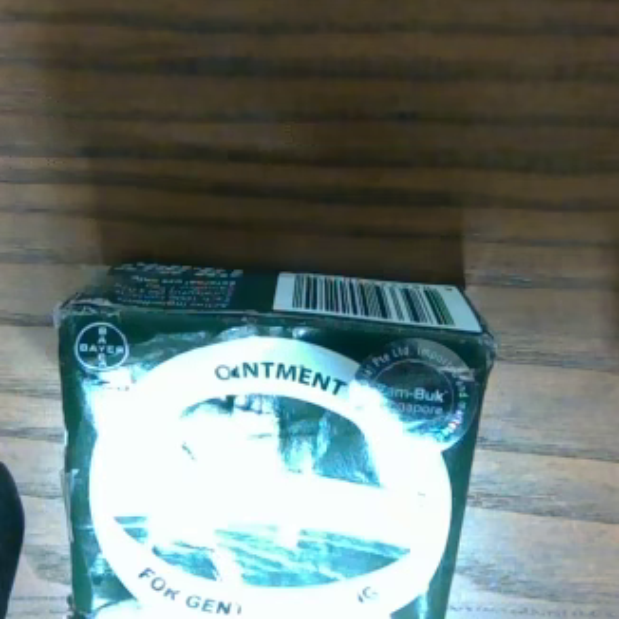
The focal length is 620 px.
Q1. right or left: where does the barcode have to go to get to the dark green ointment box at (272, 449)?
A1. left

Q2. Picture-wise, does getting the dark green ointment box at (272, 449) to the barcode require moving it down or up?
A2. up

